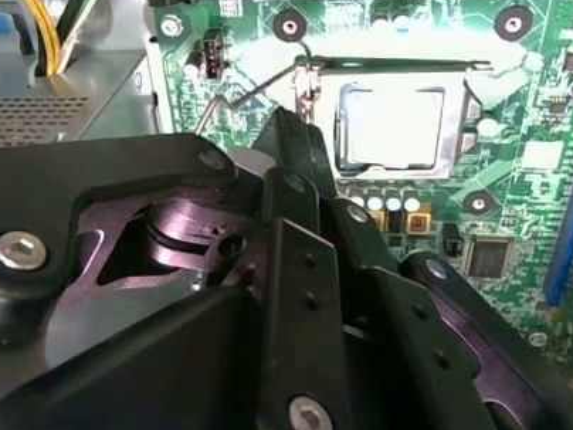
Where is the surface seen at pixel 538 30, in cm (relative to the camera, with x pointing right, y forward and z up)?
(8.5, 19.0, 6.2)

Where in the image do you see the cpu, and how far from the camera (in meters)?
[392,122], 0.210 meters

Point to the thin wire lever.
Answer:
(247, 97)

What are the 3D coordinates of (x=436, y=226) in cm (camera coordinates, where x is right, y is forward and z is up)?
(6.4, 24.5, -0.4)

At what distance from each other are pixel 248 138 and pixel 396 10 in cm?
7.5

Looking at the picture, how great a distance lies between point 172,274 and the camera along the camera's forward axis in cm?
11.2

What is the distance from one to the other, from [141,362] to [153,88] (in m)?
0.18

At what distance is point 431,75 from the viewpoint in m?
0.20

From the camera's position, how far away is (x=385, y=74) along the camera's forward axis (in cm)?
20.1

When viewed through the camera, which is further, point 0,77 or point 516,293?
point 516,293

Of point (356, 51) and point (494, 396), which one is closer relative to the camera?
point (494, 396)

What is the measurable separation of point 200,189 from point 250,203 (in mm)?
16

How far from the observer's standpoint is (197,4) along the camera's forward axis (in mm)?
195

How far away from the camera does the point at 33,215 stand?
0.07 m

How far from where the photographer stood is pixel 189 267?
113mm

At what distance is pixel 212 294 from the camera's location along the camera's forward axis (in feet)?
0.29

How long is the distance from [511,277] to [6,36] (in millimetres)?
241

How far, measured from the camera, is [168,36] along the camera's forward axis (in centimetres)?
20.3

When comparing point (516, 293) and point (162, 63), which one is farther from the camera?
point (516, 293)
